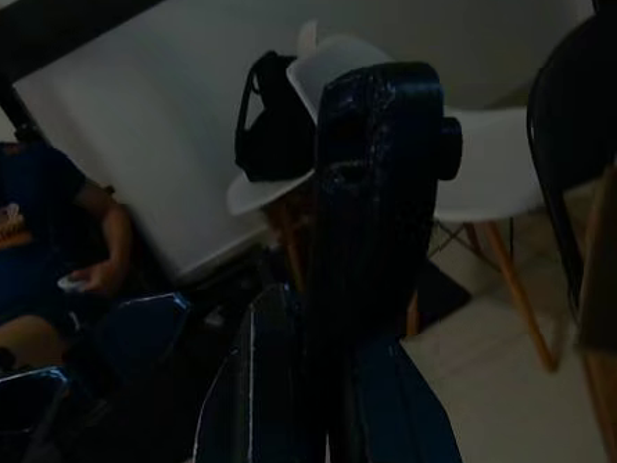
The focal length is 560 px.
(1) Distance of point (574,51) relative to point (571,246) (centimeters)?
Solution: Around 21.5 cm.
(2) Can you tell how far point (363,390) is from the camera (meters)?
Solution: Around 0.074 m.
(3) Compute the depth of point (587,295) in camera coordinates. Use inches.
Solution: Around 18.8 in.
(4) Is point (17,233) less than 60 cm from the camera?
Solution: Nope.
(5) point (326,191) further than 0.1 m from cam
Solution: Nope.
